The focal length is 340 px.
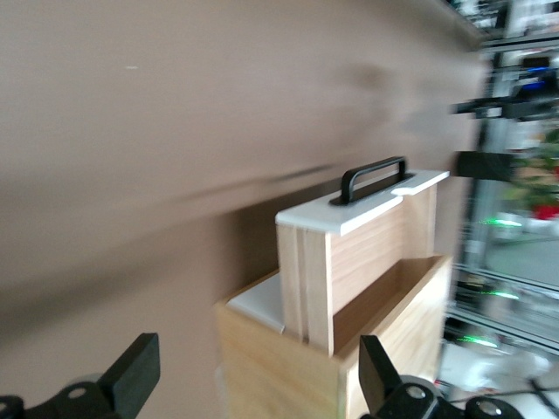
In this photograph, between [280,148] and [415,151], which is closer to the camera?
[280,148]

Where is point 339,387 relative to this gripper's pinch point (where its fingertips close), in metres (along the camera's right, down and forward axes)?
(0.068, 0.115, 0.178)

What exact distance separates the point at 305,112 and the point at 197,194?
23.5cm

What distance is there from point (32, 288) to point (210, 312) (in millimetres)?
214

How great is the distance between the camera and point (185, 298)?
1.372ft

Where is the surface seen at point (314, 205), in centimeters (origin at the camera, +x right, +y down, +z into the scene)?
(3.6, -0.9, 38.7)

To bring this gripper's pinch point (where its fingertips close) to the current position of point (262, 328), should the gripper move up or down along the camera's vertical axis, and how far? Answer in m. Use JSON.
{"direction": "down", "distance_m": 0.077}

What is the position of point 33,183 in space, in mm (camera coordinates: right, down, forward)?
(-204, -24, 276)

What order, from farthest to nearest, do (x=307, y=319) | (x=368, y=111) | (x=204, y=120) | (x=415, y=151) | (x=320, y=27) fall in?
1. (x=415, y=151)
2. (x=368, y=111)
3. (x=320, y=27)
4. (x=204, y=120)
5. (x=307, y=319)

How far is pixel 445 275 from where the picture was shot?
58.0 centimetres

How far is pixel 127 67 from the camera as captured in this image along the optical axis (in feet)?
1.04

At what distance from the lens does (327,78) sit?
568mm

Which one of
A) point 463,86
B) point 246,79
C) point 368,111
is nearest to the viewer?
point 246,79

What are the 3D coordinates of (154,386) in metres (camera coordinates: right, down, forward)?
(-0.055, 0.075, 0.145)

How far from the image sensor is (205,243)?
428mm

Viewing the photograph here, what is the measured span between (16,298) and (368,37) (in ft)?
2.20

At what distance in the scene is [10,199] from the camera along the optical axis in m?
0.27

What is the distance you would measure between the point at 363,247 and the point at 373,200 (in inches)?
6.67

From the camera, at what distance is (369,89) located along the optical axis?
681mm

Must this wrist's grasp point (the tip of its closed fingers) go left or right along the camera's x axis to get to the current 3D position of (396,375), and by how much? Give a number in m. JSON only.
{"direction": "right", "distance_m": 0.050}

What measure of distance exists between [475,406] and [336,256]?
1.294ft

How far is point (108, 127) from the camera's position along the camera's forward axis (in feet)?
1.03

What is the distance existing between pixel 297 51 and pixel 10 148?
1.248ft

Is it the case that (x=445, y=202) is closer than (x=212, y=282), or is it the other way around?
(x=212, y=282)

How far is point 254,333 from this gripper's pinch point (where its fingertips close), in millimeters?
264

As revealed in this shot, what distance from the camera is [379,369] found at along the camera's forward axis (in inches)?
4.70

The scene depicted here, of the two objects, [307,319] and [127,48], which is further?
[307,319]
